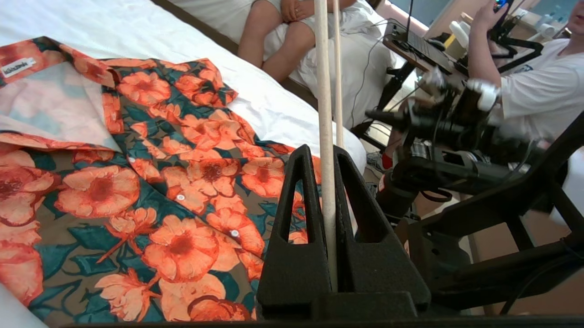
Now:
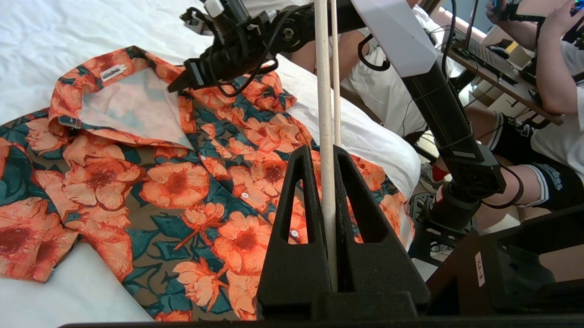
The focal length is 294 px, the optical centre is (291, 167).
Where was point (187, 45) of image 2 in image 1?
[113, 36]
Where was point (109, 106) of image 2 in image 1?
[13, 106]
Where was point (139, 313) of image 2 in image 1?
out of view
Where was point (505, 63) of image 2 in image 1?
[442, 55]
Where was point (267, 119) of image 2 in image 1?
[206, 115]
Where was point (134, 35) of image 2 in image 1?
[48, 24]
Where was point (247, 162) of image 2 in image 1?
[183, 162]
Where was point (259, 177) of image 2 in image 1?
[197, 177]
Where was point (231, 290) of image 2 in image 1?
[164, 300]
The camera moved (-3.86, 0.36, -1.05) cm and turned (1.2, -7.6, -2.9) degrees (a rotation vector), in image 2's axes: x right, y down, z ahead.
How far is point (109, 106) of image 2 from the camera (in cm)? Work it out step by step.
Match in image 1: (13, 106)
Lens distortion: small
With the camera's turn undone = (13, 106) rotated by (-1.2, 7.6, 2.9) degrees = (83, 107)
Shift in x = 83 - 109 = -26 px
Pixels from centre = 83 - 291 = -208 px
Depth = (focal length * move right - pixels from centre * move ahead) / shift = (294 * (-3.86) - (-208) * (-1.05)) / (-26) = (-1134.84 - 218.4) / (-26) = -1353.24 / (-26) = 52.0 cm
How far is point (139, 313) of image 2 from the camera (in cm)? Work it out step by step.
Match in image 1: out of view, so can't triangulate
Depth by eye ≈ 34.2 cm
